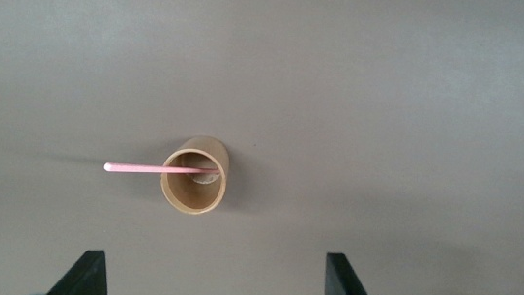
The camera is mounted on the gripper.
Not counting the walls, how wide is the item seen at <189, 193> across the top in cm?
7

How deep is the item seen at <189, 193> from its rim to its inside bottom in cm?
12

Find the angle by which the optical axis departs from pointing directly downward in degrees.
10

